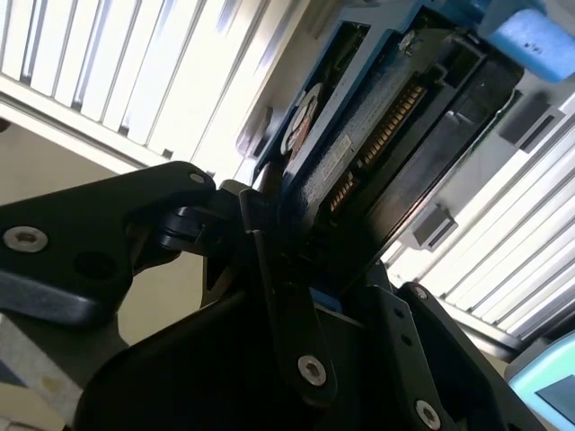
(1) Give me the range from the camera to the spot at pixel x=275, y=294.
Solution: It's roughly 3.0 inches from the lens.
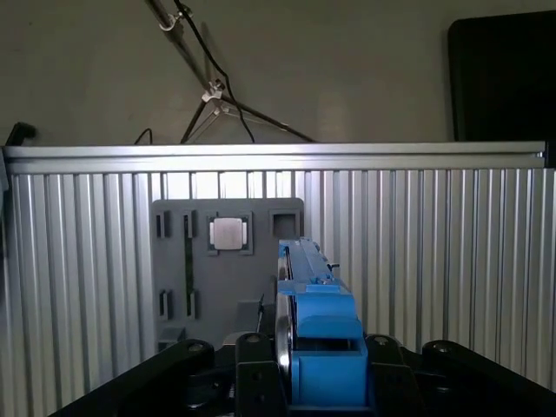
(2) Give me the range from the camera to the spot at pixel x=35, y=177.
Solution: It's roughly 18.1 inches from the lens.
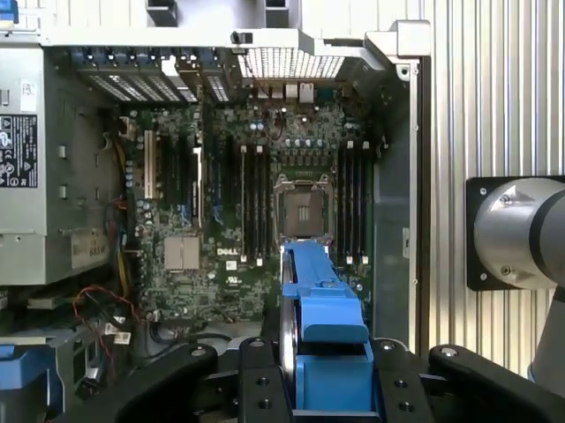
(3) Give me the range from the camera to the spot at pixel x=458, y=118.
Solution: It's roughly 19.0 inches from the lens.
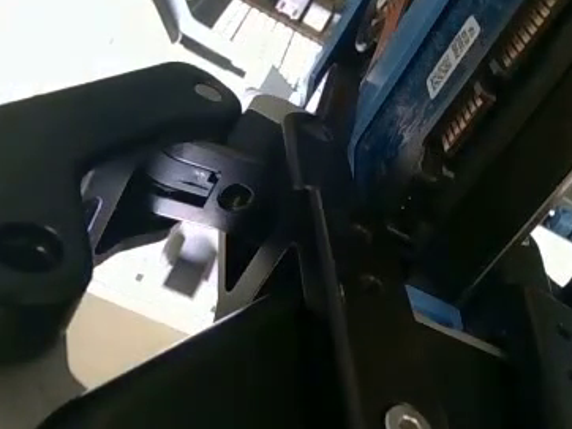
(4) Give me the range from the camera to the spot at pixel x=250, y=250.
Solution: It's roughly 4.3 inches from the lens.
